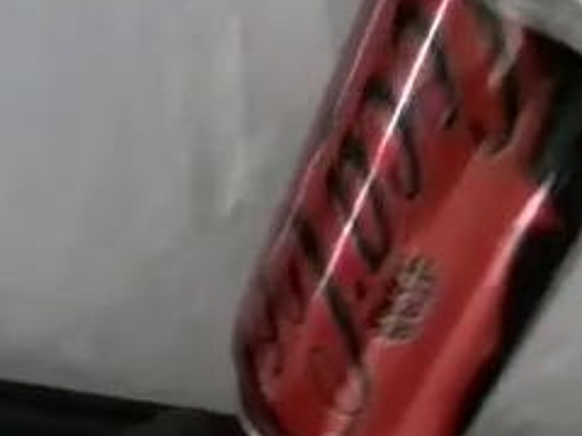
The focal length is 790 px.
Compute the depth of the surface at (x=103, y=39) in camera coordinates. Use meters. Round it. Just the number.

0.22

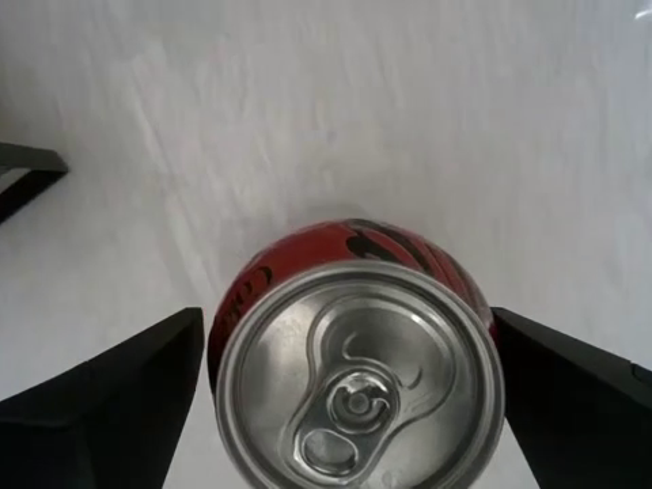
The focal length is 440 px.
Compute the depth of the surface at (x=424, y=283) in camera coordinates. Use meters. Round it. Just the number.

0.08

